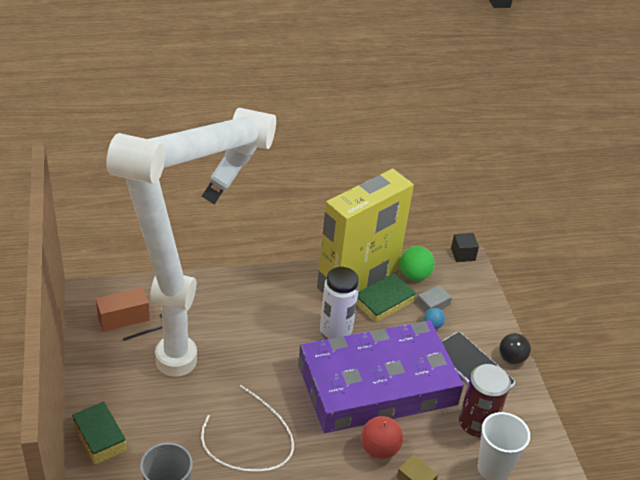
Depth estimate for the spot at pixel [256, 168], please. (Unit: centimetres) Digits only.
333

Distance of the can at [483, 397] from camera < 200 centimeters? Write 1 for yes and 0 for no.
1

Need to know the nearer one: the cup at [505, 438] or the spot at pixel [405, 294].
cup at [505, 438]

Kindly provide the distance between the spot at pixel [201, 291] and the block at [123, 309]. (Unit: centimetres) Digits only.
17

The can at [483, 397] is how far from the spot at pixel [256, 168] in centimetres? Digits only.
190

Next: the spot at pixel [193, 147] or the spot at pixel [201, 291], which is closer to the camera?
spot at pixel [193, 147]

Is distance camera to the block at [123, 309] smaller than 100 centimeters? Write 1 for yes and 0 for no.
0

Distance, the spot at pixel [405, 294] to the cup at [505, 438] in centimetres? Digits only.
37

